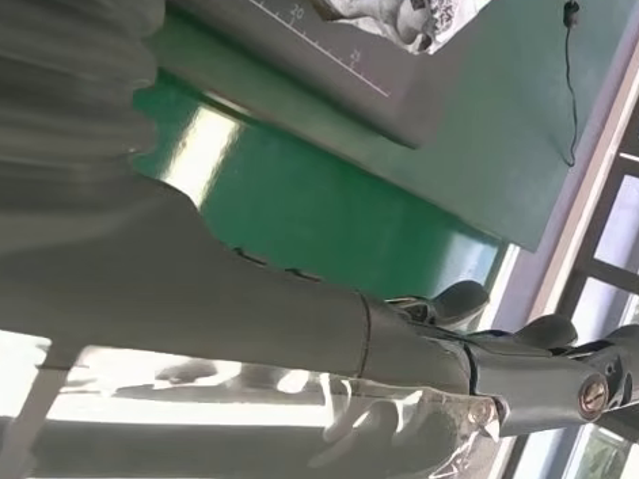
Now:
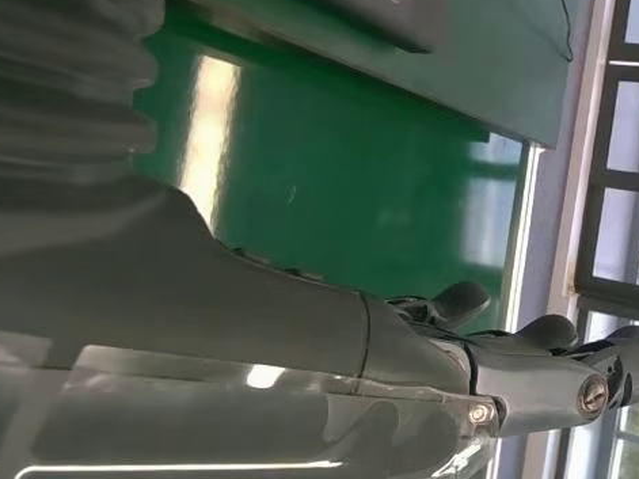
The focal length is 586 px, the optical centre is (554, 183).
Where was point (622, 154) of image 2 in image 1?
[612, 245]
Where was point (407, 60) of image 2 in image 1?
[392, 150]
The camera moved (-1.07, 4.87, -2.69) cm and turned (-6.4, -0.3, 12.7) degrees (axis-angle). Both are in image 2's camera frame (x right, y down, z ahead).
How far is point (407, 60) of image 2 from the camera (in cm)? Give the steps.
In image 1: (392, 150)
Lens distortion: small
Without the rotation = (392, 150) rotated by (6.4, 0.3, -12.7) degrees = (383, 121)
Shift in y = 121 - 60 = 61 px
Pixels from centre = 121 - 183 = -62 px
Depth = (focal length * move down - pixels from centre * move ahead) / shift = (586 * 4.87 - (-62) * (-2.69)) / 61 = (2853.82 - 166.78) / 61 = 2687.04 / 61 = 44.0 cm
